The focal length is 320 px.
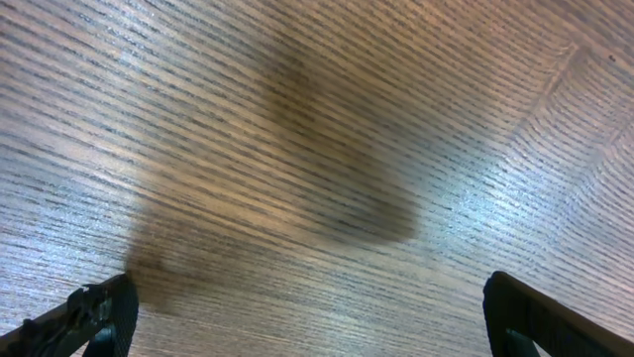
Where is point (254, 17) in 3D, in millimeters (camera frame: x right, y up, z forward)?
(-17, 42, 82)

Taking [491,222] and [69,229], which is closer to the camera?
[69,229]

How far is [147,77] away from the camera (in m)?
0.08

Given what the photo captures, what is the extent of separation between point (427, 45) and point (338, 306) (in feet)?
0.30

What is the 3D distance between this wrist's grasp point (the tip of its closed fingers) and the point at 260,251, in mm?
23

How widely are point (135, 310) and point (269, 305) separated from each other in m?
0.04

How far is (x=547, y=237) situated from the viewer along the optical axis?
4.89 inches

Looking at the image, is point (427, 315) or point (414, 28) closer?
point (414, 28)

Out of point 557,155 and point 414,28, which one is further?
point 557,155

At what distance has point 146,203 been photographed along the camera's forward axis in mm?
93

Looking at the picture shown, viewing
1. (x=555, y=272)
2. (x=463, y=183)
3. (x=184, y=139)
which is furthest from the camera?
(x=555, y=272)

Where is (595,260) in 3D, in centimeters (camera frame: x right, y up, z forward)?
(11.6, -3.4, 13.3)

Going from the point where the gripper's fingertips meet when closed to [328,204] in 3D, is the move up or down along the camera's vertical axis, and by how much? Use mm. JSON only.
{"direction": "up", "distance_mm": 26}

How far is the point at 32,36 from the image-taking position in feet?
0.25

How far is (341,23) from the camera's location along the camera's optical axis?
0.09 meters

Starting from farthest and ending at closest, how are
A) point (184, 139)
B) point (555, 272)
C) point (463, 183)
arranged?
point (555, 272) → point (463, 183) → point (184, 139)

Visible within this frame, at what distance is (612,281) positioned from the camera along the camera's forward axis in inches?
5.49

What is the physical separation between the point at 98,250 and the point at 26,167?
0.03 metres

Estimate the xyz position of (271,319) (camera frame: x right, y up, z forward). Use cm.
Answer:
(-1.7, -5.0, 11.5)

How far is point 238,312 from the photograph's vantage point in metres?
0.11

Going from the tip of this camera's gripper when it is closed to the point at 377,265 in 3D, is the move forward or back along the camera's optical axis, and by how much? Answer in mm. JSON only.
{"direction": "forward", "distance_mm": 19}

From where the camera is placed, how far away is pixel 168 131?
3.46 inches

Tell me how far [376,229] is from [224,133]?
0.192ft

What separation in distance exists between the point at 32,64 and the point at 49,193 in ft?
0.11

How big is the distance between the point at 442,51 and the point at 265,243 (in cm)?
8.0

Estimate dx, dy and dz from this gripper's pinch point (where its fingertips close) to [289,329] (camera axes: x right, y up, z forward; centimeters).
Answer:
(-1.0, -2.1, 2.2)

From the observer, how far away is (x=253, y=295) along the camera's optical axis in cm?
11.0
